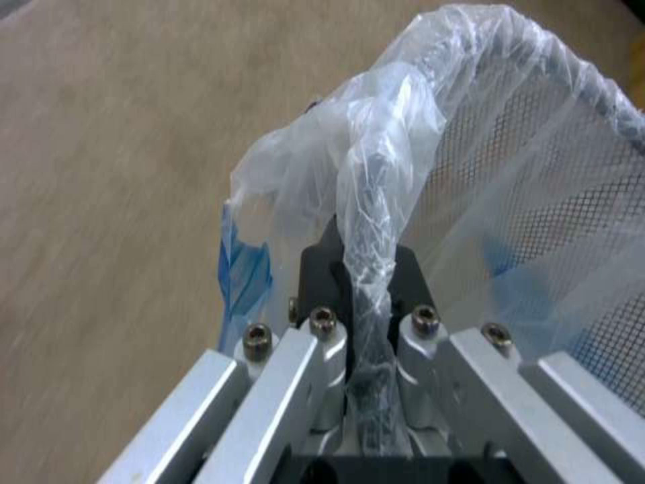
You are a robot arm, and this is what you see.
Q1. How far away from the viewer does the bin at (538, 187) sit?
A: 4.1 centimetres
B: 19.4 centimetres
C: 9.0 centimetres
D: 1.9 centimetres
A1. B

Q2. Which of these is closer to the viewer: the spot at pixel (554, 76) or the spot at pixel (347, 55)?
A: the spot at pixel (554, 76)
B: the spot at pixel (347, 55)
A2. A

Q3. depth of the spot at pixel (602, 256)
A: 19.0 centimetres
B: 11.3 centimetres
A3. A

Q4. Work out how far the spot at pixel (506, 44) is from the camera's viewpoint.
A: 127.1 centimetres
B: 61.4 centimetres
C: 29.6 centimetres
D: 14.3 centimetres
A4. D

Q5. Measure the bin at (538, 187) to the spot at pixel (91, 433), straight line.
A: 20.6 centimetres
B: 43.6 centimetres
A5. B

